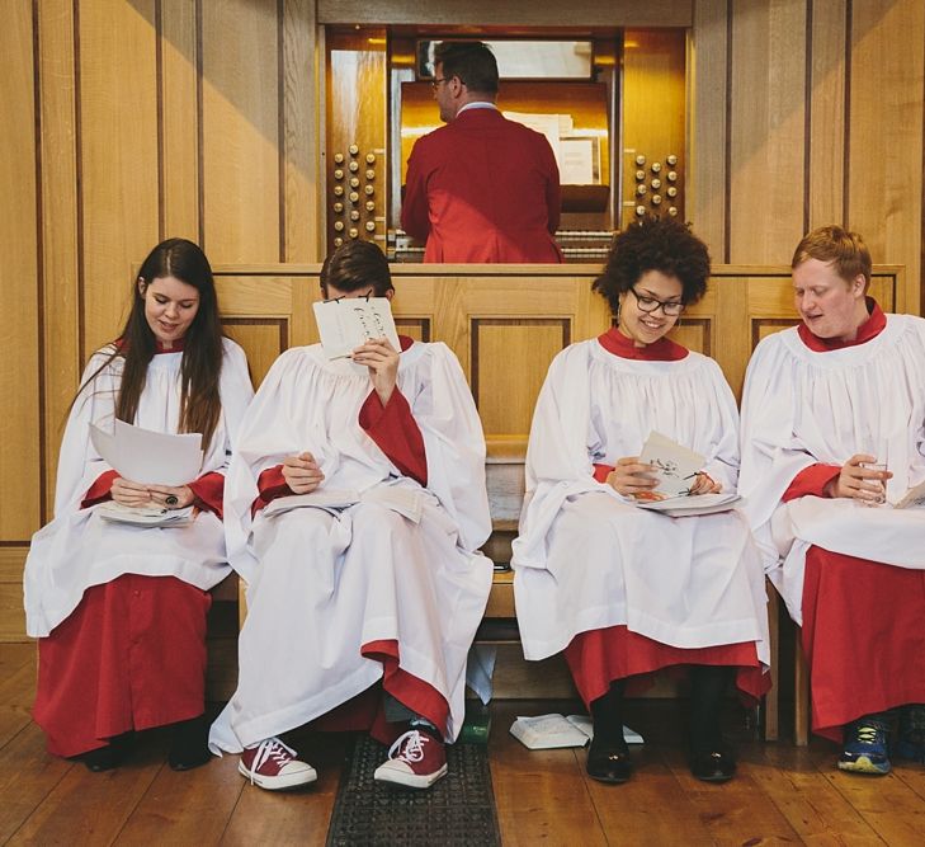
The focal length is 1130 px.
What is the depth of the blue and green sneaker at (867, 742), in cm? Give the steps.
Opposite edges: (865, 717), (866, 776)
True size parallel to the image plane: about 15.7 cm
Size in the image = sqrt((866 - 865)^2 + (776 - 717)^2) = 59 px
Depth = focal length * true size / size in the image = 1130 * 15.7 / 59 = 300.7 cm
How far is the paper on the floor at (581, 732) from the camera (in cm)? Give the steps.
Opposite edges: (512, 735), (631, 729)
True size parallel to the image plane: about 34.0 cm
Size in the image = sqrt((631 - 512)^2 + (735 - 729)^2) = 119 px
Depth = focal length * true size / size in the image = 1130 * 34.0 / 119 = 322.9 cm
